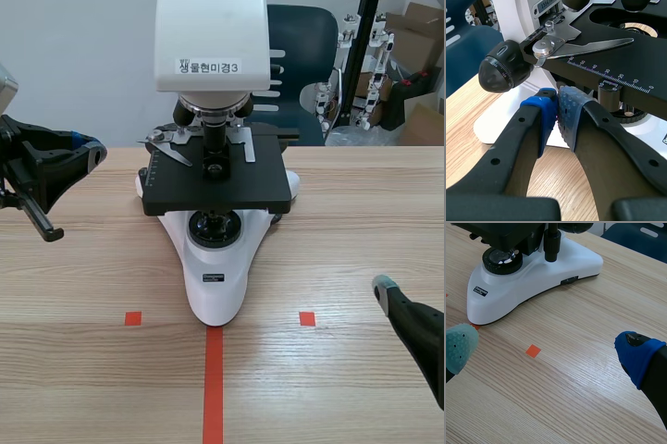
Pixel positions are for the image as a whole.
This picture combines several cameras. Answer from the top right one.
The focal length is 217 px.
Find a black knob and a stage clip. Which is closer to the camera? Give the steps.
Black knob: at (504, 70), depth ~ 23.7 cm
Stage clip: at (591, 46), depth ~ 16.5 cm
Compare the depths: 16.5 < 23.7
Closer to the camera: stage clip
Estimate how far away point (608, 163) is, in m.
0.085
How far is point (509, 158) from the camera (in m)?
0.072
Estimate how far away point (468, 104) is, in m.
0.413
